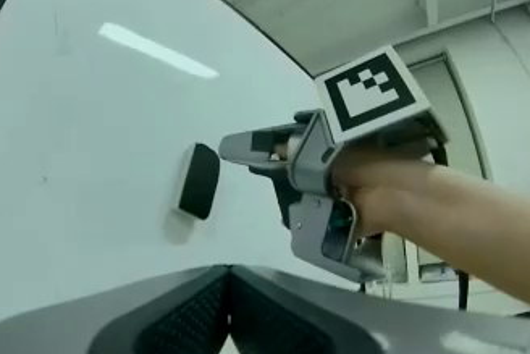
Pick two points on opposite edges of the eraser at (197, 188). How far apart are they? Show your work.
Actual size: about 10.7 cm
Endpoints: (192, 215), (206, 146)
Size in the image = sqrt((206 - 192)^2 + (215 - 146)^2) = 70 px
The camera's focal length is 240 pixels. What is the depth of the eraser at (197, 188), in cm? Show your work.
Depth = focal length * actual size / size in the image = 240 * 10.7 / 70 = 36.7 cm
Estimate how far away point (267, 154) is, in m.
0.21
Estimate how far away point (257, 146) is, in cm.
21.9
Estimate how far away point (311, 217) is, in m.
0.18
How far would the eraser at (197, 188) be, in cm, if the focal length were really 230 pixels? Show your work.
Depth = focal length * actual size / size in the image = 230 * 10.7 / 70 = 35.2 cm
